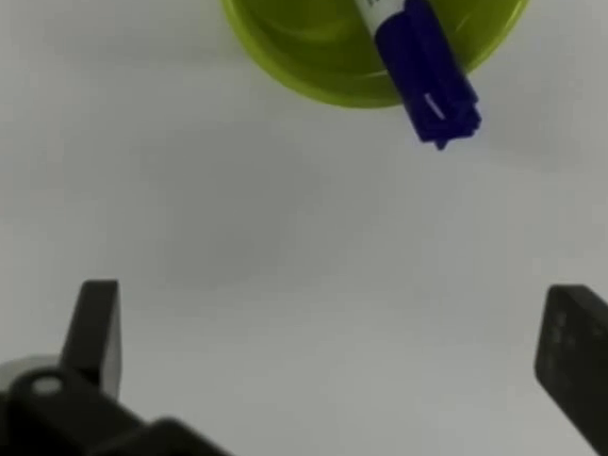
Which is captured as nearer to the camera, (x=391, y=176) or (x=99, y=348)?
(x=99, y=348)

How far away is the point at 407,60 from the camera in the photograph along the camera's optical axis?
0.223 metres

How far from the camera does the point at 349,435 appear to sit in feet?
1.249

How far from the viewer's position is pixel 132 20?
294 millimetres

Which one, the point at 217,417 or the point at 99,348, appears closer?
the point at 99,348

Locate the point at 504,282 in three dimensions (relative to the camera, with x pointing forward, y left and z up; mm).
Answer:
(357, -85, -24)

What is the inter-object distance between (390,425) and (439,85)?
21.1cm

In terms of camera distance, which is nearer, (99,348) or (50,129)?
(99,348)

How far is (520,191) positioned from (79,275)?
0.190 metres

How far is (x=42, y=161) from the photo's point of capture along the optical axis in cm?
31.1

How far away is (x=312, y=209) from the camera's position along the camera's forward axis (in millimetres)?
333

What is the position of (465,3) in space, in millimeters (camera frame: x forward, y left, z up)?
(256, -50, 71)

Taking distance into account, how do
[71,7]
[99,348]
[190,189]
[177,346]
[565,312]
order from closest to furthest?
[99,348], [565,312], [71,7], [190,189], [177,346]

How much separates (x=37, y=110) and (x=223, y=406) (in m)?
0.162

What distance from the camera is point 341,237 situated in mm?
340

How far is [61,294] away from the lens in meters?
0.335

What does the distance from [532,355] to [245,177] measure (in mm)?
156

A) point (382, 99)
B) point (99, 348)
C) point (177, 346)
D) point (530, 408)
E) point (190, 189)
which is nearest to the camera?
point (99, 348)

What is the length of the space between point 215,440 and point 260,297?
0.080m

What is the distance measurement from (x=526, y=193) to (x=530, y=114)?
0.110ft

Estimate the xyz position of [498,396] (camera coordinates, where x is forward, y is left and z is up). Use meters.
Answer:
(0.380, -0.088, -0.078)

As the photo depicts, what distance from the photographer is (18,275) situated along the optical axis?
1.082 feet

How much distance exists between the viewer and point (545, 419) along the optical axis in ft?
1.272
